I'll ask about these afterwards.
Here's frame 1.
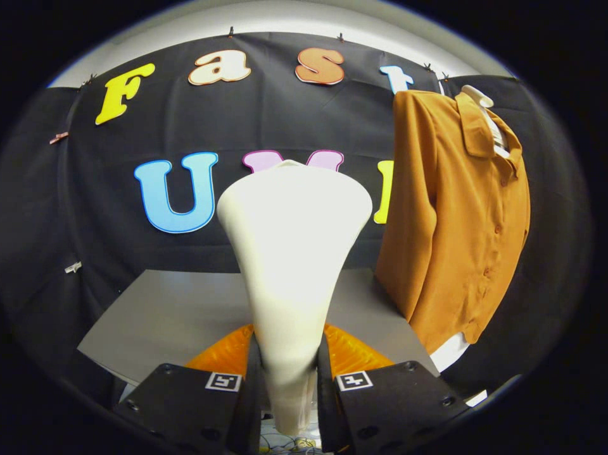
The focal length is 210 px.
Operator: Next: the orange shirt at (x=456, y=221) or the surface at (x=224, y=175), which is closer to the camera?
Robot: the orange shirt at (x=456, y=221)
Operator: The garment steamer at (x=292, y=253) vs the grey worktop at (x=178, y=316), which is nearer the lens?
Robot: the garment steamer
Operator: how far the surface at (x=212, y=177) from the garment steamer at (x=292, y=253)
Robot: ~0.704 m
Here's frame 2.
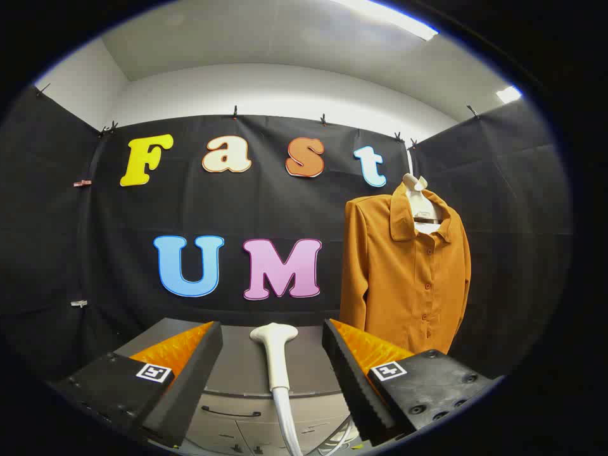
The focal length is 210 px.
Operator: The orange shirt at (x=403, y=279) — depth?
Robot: ~0.453 m
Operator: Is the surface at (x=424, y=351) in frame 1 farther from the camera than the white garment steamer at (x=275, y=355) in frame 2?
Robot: no
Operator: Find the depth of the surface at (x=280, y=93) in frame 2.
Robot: ~1.095 m
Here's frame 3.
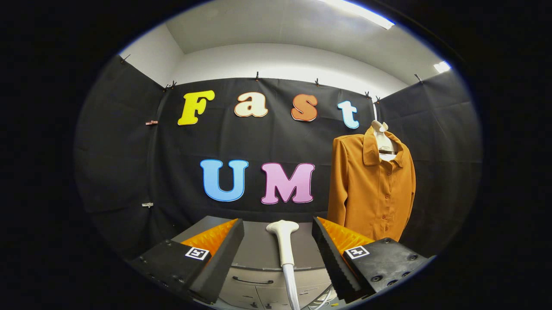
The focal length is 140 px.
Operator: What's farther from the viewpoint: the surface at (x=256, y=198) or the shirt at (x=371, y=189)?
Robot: the surface at (x=256, y=198)
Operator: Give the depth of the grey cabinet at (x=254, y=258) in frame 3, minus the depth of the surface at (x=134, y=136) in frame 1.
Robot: -0.218 m
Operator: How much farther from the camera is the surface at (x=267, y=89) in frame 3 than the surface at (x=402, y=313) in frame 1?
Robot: 0.706 m
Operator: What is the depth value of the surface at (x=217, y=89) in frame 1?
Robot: ~0.559 m
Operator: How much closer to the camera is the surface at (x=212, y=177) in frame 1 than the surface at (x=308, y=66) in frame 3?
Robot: 0.398 m
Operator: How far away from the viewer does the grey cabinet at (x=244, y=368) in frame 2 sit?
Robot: ~0.315 m
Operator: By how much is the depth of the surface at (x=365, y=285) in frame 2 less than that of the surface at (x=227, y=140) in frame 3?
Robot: 0.481 m
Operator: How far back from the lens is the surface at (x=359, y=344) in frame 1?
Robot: ~0.100 m
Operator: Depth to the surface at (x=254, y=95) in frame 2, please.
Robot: ~1.041 m
